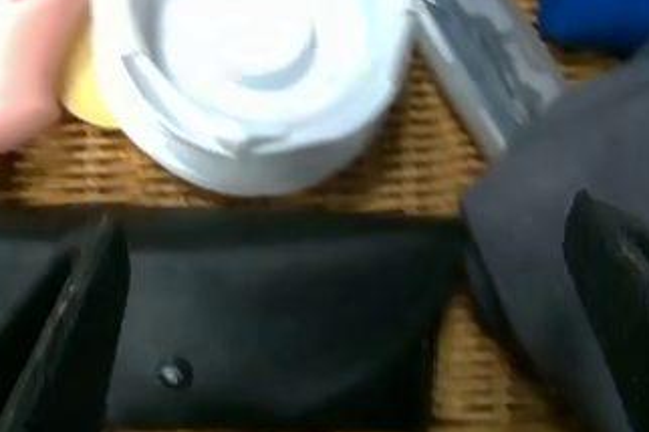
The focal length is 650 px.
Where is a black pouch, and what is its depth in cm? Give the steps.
Location: (287, 301)
Edges: (169, 428), (174, 208)
Size in the image = sqrt((174 - 169)**2 + (428 - 208)**2) = 220 px
True size ~ 6.6 cm
Depth = focal length * true size / size in the image = 650 * 6.6 / 220 = 19.5 cm
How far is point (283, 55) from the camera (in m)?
0.172
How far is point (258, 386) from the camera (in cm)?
19.4
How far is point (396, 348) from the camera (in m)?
0.196
